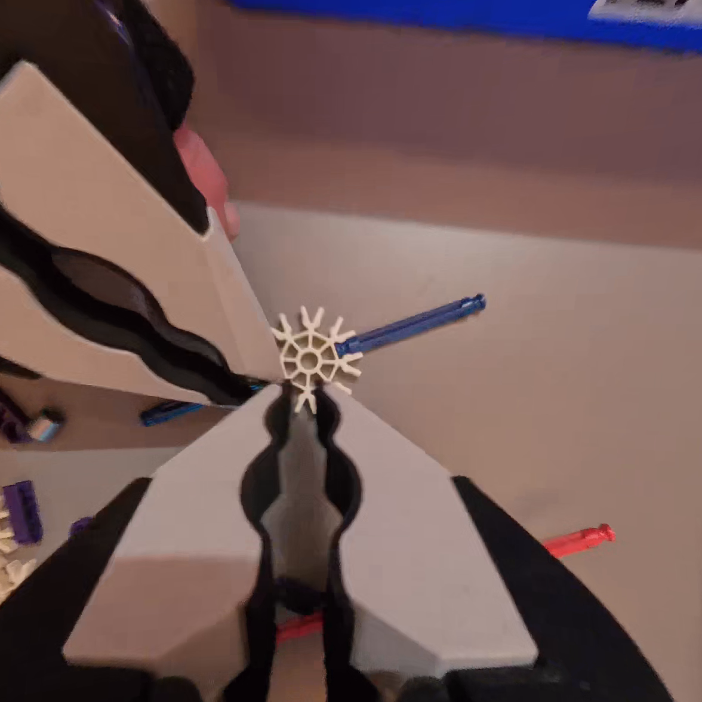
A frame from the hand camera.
the point at (179, 514) depth - 7.8 centimeters.
the point at (193, 34) depth - 18.6 centimeters.
the point at (159, 6) depth - 18.6 centimeters.
the point at (15, 597) depth - 6.0 centimeters.
the point at (369, 77) depth - 18.9 centimeters.
the point at (8, 208) depth - 9.5 centimeters.
